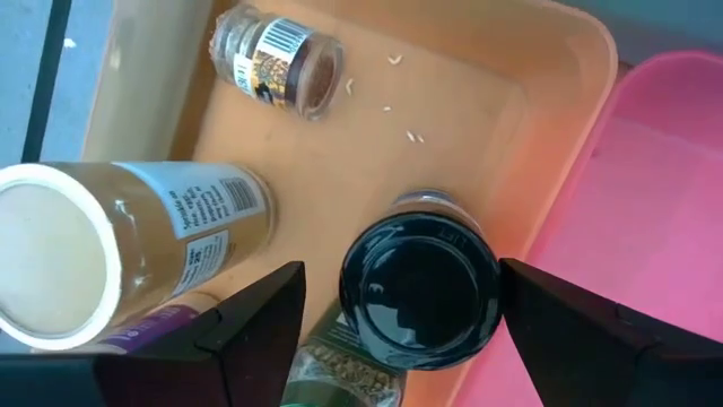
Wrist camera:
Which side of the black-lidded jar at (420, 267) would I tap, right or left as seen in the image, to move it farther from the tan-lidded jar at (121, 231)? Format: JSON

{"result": "left"}

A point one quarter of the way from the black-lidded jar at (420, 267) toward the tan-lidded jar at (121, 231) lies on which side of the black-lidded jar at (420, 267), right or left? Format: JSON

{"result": "left"}

